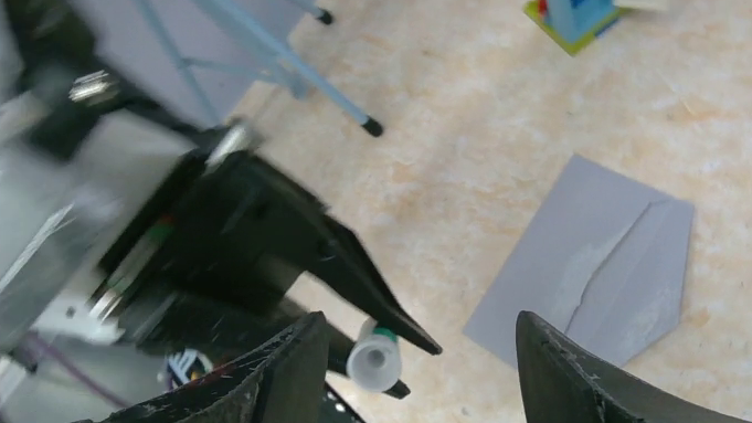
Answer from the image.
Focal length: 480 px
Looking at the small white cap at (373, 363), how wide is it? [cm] 2.0 centimetres
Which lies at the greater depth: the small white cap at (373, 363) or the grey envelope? the grey envelope
